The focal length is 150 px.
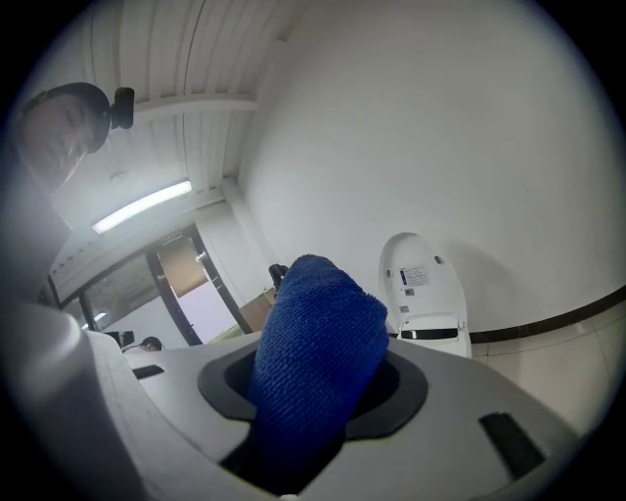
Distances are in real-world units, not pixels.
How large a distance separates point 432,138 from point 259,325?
2466 mm

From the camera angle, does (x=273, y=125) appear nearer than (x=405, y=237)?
No

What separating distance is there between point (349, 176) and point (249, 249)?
71.76 inches

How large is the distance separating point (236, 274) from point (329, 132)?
2.047m

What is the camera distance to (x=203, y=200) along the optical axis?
75.24 inches

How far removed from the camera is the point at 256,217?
6.325 feet

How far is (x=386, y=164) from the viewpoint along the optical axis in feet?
2.176

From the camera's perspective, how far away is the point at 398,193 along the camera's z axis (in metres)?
0.671

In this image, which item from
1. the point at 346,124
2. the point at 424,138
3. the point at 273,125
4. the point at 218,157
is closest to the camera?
the point at 424,138

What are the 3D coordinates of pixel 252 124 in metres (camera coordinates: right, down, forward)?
(-0.716, -1.465, 1.338)

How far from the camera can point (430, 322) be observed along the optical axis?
0.579 metres

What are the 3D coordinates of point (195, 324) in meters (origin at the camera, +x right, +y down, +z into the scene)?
(-1.740, 1.075, 1.679)

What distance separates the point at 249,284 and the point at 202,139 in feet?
6.466

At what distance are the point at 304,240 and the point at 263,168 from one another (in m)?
0.933

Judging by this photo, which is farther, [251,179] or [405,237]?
[251,179]

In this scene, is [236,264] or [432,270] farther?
[236,264]

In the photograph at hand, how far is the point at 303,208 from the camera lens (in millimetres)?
1252

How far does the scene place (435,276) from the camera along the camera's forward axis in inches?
21.91

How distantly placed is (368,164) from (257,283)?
2.030 metres

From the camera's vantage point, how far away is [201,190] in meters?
1.853

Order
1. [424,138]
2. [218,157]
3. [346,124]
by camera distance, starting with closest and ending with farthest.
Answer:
[424,138] → [346,124] → [218,157]

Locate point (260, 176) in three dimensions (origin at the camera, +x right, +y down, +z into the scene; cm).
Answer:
(-62.0, -85.5, 154.7)

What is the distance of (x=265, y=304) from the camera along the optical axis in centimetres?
197.4
